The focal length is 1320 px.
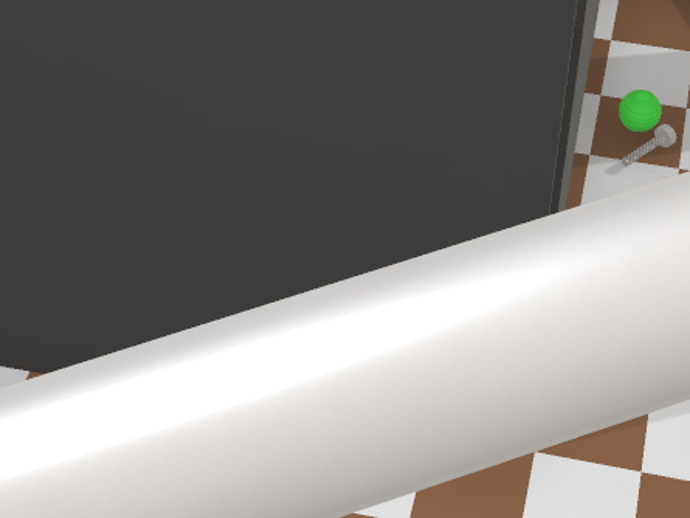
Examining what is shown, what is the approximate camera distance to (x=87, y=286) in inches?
26.67

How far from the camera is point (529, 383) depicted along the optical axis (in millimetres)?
245

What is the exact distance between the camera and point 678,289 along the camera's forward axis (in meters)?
0.25

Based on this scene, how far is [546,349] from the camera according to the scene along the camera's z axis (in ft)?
0.80

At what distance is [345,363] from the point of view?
0.24 meters

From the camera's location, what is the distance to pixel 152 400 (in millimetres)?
241

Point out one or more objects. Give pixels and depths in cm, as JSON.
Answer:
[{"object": "bolt", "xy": [661, 138], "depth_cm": 84.6}]

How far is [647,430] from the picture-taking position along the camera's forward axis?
2.346 feet

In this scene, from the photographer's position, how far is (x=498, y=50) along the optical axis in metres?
0.50
